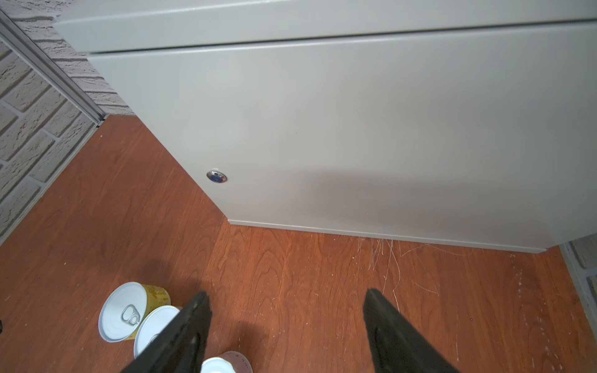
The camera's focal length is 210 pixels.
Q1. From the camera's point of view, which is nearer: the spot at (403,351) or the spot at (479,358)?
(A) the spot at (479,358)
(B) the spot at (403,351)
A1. B

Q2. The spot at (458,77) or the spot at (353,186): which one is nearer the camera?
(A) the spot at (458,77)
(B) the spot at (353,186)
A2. A

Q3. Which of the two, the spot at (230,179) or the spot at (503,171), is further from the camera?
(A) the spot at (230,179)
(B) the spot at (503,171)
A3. A

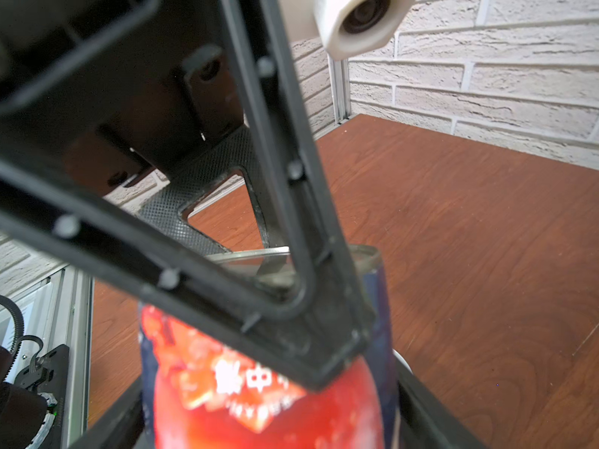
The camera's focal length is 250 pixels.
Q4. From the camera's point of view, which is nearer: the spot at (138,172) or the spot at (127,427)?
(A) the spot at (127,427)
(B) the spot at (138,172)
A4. A

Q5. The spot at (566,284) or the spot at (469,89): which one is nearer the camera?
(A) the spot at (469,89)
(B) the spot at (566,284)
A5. B

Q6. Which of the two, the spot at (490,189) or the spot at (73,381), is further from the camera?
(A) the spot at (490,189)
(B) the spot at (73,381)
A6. A

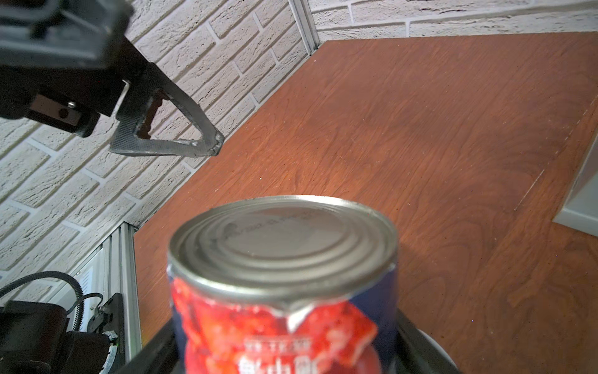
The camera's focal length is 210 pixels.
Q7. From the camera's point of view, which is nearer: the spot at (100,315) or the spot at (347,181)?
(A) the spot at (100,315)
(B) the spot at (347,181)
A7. B

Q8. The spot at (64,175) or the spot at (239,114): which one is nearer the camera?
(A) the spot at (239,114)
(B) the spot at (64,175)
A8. B

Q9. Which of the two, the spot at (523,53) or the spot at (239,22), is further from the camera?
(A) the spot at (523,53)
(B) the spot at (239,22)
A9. B

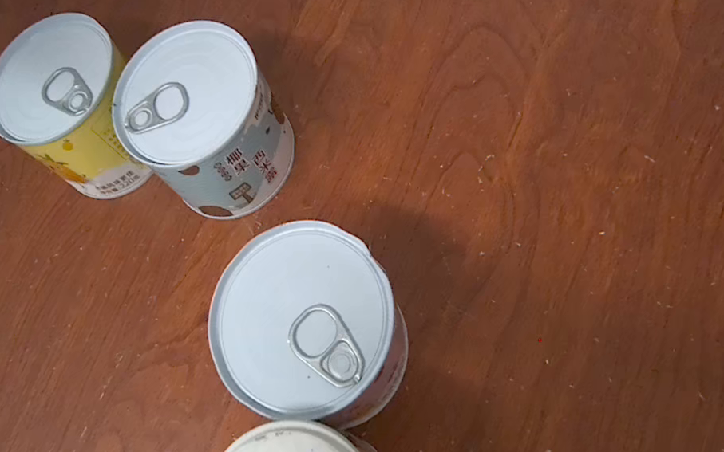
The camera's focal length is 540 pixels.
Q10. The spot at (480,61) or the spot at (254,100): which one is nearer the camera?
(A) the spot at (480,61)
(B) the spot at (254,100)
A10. B

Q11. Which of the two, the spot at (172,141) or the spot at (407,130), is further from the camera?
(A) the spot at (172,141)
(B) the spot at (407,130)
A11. B

